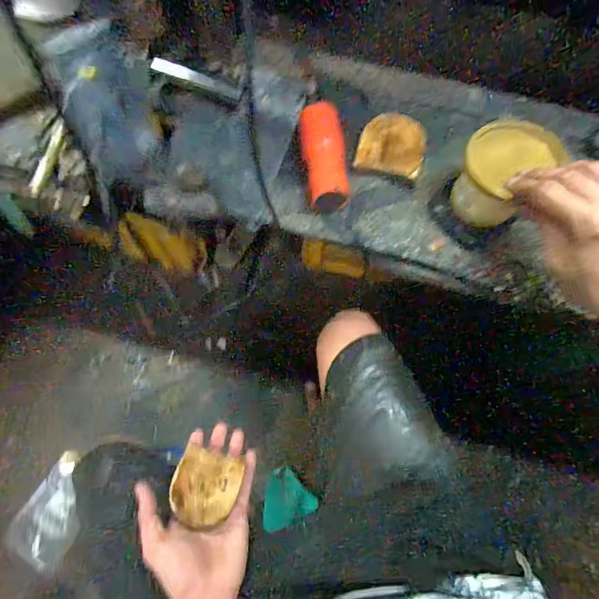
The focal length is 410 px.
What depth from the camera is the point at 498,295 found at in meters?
0.436

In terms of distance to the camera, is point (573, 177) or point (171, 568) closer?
point (573, 177)

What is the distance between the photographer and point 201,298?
1.807 feet

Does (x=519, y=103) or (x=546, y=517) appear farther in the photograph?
(x=519, y=103)

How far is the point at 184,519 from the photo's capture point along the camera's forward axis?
16.92 inches

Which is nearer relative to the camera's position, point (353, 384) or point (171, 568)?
point (171, 568)

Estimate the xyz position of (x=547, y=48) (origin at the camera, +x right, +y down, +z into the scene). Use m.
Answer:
(0.293, -0.296, 0.482)

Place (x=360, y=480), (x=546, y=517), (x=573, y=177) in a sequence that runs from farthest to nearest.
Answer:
1. (x=360, y=480)
2. (x=546, y=517)
3. (x=573, y=177)

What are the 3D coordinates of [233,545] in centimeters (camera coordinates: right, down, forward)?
(-7.1, 26.5, 44.0)

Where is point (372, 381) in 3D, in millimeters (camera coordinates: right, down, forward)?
(90, 100, 500)

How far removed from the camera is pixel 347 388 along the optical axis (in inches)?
19.89

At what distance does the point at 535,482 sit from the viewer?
0.402 m

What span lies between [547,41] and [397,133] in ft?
0.664

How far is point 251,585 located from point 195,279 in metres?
0.359

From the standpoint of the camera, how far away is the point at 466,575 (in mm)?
410

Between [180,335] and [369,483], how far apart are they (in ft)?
0.974

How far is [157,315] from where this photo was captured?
534 millimetres

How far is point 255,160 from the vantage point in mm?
536

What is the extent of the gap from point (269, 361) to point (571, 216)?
383 millimetres

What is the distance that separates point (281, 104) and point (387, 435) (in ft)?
1.431

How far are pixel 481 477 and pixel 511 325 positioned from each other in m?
0.163

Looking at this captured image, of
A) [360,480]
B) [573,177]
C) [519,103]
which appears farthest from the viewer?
[519,103]

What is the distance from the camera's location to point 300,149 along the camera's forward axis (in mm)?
469
